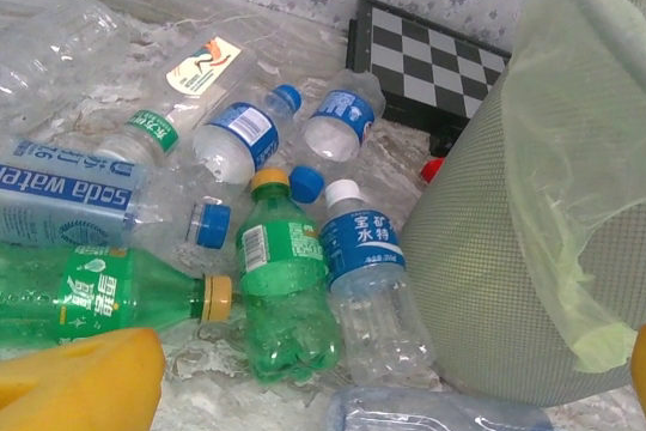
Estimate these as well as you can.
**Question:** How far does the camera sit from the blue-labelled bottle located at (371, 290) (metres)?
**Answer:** 0.335 m.

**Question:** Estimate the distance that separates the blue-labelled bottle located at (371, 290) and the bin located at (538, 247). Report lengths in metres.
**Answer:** 0.138 m.

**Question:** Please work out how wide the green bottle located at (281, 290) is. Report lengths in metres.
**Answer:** 0.060 m.

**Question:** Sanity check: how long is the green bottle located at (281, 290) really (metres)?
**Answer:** 0.158 m.

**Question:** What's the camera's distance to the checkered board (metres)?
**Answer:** 0.597 m.

